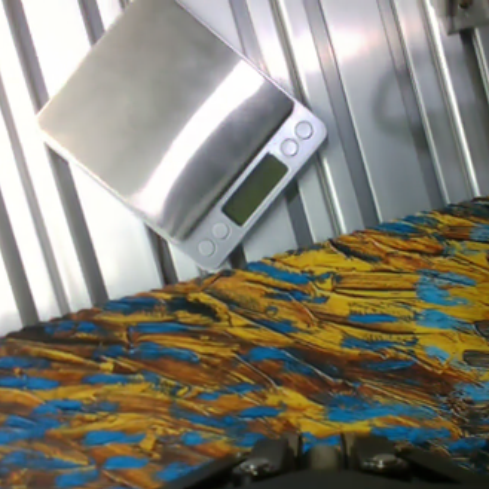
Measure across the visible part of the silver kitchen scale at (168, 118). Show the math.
Real size ≈ 12.2 cm
Edges: (89, 54), (271, 202)
Size in the image = sqrt((271 - 89)^2 + (202 - 54)^2) = 235 px
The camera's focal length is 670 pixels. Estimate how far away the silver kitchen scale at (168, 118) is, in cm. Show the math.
Distance = focal length * real size / size in the image = 670 * 12.2 / 235 = 34.8 cm
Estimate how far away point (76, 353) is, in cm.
37.3
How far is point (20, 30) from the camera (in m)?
0.368
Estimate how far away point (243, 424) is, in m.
0.378
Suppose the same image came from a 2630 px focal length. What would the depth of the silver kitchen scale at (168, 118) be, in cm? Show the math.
Distance = focal length * real size / size in the image = 2630 * 12.2 / 235 = 136.5 cm
